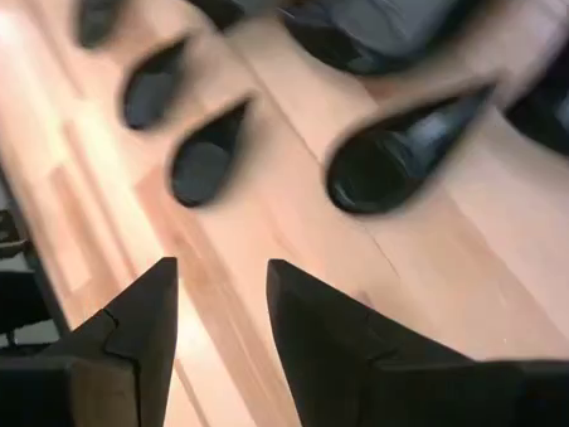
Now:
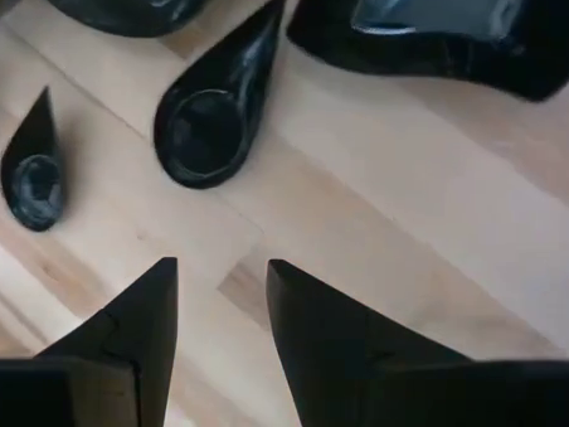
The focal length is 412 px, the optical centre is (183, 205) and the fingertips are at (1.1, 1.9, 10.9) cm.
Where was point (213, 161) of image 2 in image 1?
[365, 194]
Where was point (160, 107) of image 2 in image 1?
[340, 137]
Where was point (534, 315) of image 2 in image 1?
out of view
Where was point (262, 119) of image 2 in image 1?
[431, 174]
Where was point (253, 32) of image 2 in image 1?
[449, 103]
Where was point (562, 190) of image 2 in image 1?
out of view
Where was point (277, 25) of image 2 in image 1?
[478, 105]
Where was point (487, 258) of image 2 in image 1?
out of view
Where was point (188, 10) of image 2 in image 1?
[400, 64]
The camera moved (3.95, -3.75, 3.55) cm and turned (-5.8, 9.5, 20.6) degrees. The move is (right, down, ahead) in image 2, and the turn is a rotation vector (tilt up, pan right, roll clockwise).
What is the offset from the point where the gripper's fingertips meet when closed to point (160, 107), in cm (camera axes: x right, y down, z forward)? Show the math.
Match in image 1: (340, 137)
Lens distortion: small
Without the rotation = (340, 137) rotated by (5.8, -9.5, -20.6) degrees = (230, 59)
Disparity in x = 230 - 160 = 70 px
Pixels from centre = 230 - 183 = 47 px
Depth = (focal length × move right - pixels from centre × move ahead) / disparity = (412 × 3.95 - 47 × 3.55) / 70 = (1627.4 - 166.85) / 70 = 1460.55 / 70 = 20.9 cm
Right of the camera = (x - centre x) × depth / focal length = (160 - 183) × 20.9 / 412 = -1.2 cm
Down from the camera = (y - centre y) × depth / focal length = (107 - 205) × 20.9 / 412 = -5.0 cm
From the fingertips = (right, down, depth) - fingertips = (-1.2, -5.0, 20.9) - (1.1, 1.9, 10.9) = (-2.3, -6.9, 10.0) cm
Between the fingers? no
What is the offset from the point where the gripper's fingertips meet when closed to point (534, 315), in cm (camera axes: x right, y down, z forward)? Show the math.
Match in image 1: out of view, so can't triangulate
Depth by eye ≈ 17.0 cm
Right of the camera ≈ 14.7 cm
Down from the camera ≈ 4.6 cm
From the fingertips = (right, down, depth) - fingertips = (14.7, 4.6, 17.0) - (1.1, 1.9, 10.9) = (13.6, 2.7, 6.1) cm
Between the fingers? no
